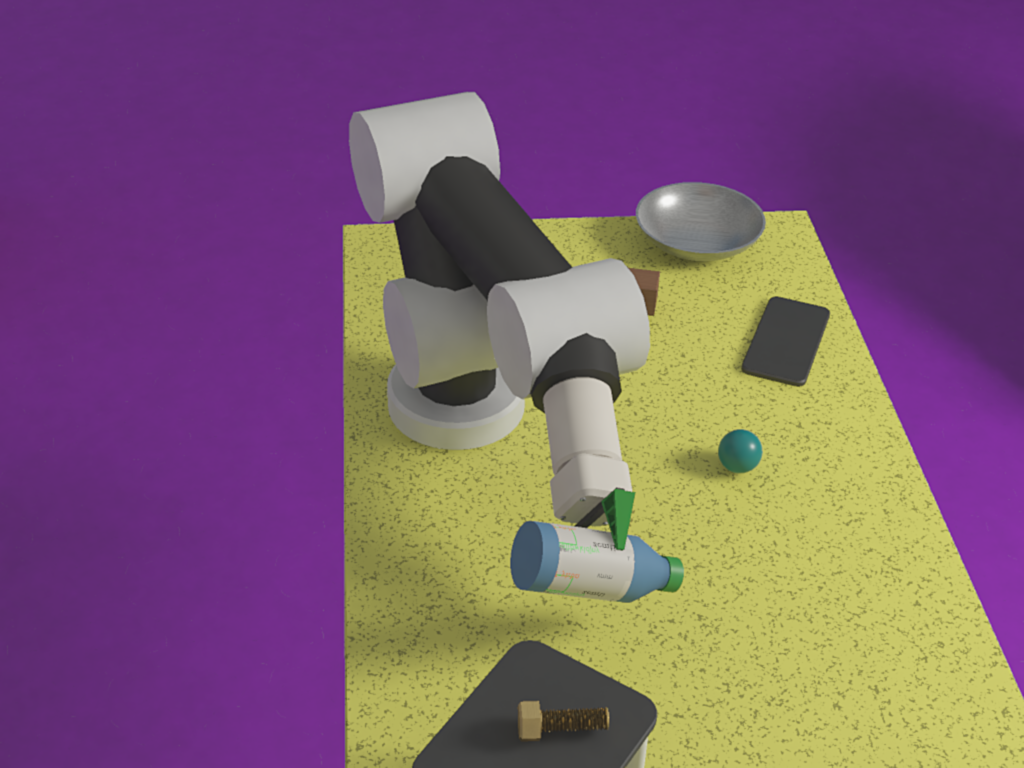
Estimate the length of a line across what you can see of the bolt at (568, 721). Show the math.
Physical size ≈ 6.3 cm
Edges: (518, 721), (608, 721)
Size in the image = 608 − 518 = 90 px
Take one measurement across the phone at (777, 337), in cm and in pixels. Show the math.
Physical size ≈ 6.8 cm
Edges: (756, 330), (816, 351)
Size in the image = √((816 − 756)² + (351 − 330)²) = 64 px
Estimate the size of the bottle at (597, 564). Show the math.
Physical size ≈ 14.7 cm
Edges: (511, 553), (683, 576)
Size in the image = √((683 − 511)² + (576 − 553)²) = 174 px
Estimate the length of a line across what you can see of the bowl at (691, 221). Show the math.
Physical size ≈ 14.7 cm
Edges: (638, 221), (765, 221)
Size in the image = 765 − 638 = 127 px
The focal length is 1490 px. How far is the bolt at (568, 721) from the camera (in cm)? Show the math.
Depth = focal length × physical size ÷ size in the image = 1490 × 6.3 ÷ 90 = 104.3 cm
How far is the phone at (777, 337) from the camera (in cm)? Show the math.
Depth = focal length × physical size ÷ size in the image = 1490 × 6.8 ÷ 64 = 158.3 cm
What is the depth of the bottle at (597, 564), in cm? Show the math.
Depth = focal length × physical size ÷ size in the image = 1490 × 14.7 ÷ 174 = 125.9 cm
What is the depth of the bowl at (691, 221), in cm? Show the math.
Depth = focal length × physical size ÷ size in the image = 1490 × 14.7 ÷ 127 = 172.5 cm
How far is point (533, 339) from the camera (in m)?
1.28
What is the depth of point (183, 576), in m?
2.42
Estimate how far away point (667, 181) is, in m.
3.40
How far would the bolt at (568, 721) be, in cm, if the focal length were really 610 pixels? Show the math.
Depth = focal length × physical size ÷ size in the image = 610 × 6.3 ÷ 90 = 42.7 cm
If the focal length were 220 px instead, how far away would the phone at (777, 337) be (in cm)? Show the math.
Depth = focal length × physical size ÷ size in the image = 220 × 6.8 ÷ 64 = 23.4 cm
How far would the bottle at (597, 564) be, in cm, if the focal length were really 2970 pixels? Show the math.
Depth = focal length × physical size ÷ size in the image = 2970 × 14.7 ÷ 174 = 250.9 cm
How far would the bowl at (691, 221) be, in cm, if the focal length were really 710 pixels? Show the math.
Depth = focal length × physical size ÷ size in the image = 710 × 14.7 ÷ 127 = 82.2 cm
